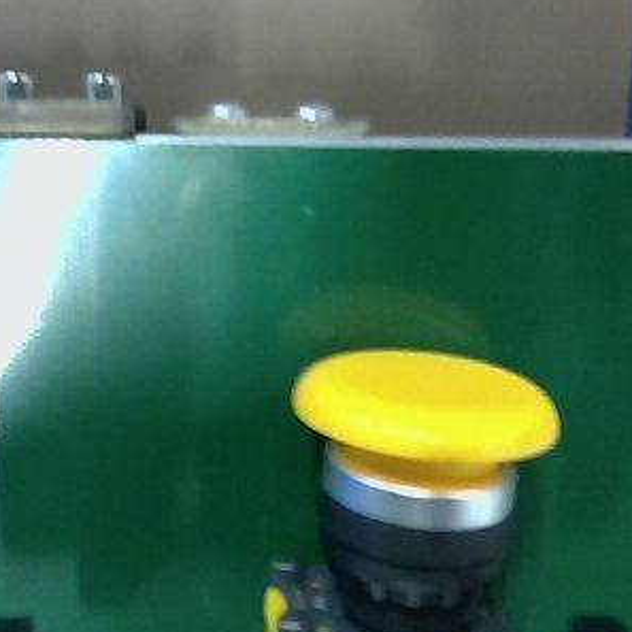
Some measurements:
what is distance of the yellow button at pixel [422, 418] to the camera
15.7cm
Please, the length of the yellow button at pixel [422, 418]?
4.4cm
